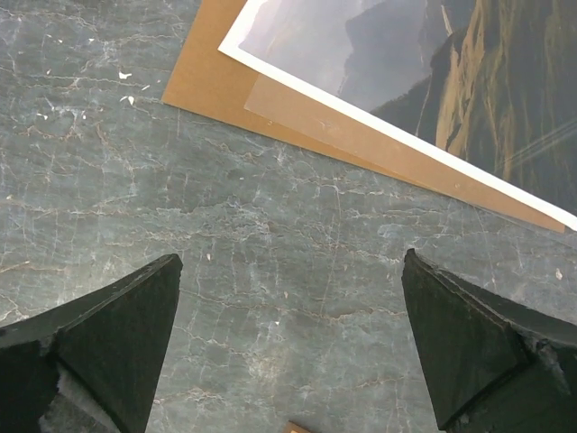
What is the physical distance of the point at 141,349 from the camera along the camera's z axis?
0.365ft

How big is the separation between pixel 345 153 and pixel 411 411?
232 millimetres

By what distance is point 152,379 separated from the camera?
0.396 ft

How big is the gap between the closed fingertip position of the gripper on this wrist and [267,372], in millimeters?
201

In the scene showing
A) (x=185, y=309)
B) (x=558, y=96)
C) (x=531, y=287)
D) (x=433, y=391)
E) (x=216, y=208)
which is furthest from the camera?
(x=558, y=96)

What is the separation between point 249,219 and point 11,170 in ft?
0.659

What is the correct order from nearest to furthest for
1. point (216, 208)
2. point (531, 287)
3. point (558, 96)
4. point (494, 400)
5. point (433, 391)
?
point (494, 400) < point (433, 391) < point (216, 208) < point (531, 287) < point (558, 96)

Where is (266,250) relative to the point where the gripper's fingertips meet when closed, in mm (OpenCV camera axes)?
(-20, 12, 189)

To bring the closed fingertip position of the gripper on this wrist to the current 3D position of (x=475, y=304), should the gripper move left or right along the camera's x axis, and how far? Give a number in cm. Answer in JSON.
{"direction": "right", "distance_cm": 4.4}

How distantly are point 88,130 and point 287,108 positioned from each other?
17.6cm

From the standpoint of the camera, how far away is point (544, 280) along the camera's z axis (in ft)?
1.206

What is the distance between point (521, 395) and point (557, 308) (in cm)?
36.6

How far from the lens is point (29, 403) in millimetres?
65

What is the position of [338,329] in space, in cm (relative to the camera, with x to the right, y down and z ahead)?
(4.3, 9.7, 33.2)

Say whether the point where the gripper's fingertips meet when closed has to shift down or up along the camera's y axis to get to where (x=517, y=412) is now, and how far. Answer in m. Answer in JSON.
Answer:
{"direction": "down", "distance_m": 0.020}

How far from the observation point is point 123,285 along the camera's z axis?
0.108 m

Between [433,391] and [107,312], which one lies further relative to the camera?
[433,391]

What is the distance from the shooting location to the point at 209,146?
0.351m

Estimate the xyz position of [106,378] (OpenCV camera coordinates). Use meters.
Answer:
(-0.042, 0.038, 0.091)

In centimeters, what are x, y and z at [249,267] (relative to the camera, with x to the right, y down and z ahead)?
(-3.3, 4.3, 33.3)

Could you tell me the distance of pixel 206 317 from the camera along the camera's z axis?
320 mm

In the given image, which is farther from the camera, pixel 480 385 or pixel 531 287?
pixel 531 287

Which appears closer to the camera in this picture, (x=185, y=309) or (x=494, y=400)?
(x=494, y=400)

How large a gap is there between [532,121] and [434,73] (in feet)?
0.381

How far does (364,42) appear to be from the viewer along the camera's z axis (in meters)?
0.392

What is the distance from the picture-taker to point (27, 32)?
352 millimetres

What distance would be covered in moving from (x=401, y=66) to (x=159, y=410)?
0.382 meters
